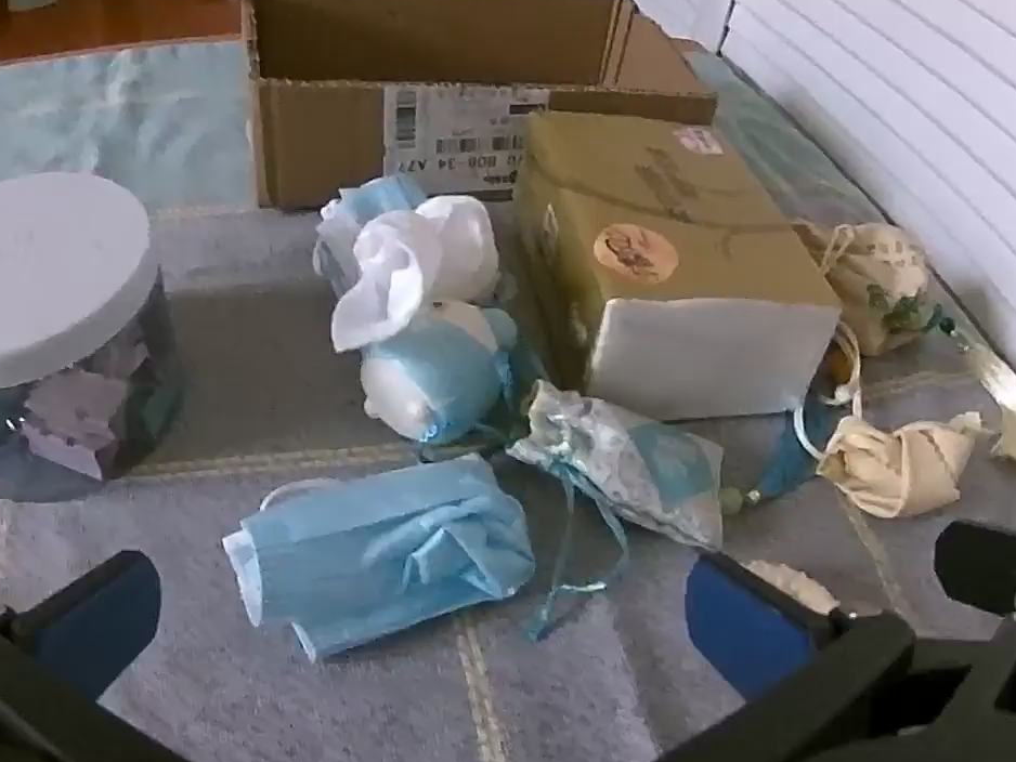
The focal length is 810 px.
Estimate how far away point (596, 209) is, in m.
0.286
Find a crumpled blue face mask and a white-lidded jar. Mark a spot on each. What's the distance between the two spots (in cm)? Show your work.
Crumpled blue face mask: at (386, 552), depth ≈ 21.6 cm
White-lidded jar: at (34, 346), depth ≈ 20.7 cm
Offset in the image plane ≈ 11.4 cm
Depth offset = 21.6 - 20.7 = 0.9 cm
Total distance = sqrt(offset in the image plane^2 + depth offset^2) = sqrt(11.4^2 + 0.9^2) = 11.4 cm
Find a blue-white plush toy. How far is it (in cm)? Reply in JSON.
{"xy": [434, 368], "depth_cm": 25.4}
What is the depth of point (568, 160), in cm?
31.1
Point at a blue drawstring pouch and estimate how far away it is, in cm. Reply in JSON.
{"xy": [613, 471], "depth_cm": 24.8}
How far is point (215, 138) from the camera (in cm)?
42.1
